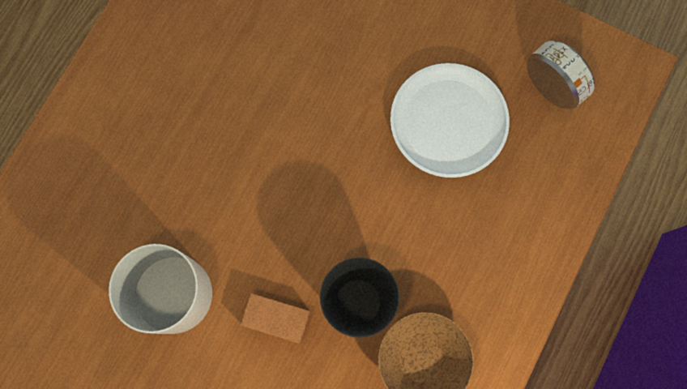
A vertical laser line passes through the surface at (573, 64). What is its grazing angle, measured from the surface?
85 deg
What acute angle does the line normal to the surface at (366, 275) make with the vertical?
76 deg
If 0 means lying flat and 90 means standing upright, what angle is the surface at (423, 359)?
0 deg
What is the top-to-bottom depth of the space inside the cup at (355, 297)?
9.0cm
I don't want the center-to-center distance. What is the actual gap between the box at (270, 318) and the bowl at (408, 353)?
9.2cm
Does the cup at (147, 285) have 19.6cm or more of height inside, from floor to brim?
no
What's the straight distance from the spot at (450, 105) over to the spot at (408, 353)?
31.5cm
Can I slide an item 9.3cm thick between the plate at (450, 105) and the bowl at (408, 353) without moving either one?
yes
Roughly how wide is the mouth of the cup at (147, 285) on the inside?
9.2cm
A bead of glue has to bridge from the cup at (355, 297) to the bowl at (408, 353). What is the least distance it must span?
0.9cm
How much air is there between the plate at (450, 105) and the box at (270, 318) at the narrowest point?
21.9cm
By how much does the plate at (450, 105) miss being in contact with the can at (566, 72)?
4.3cm
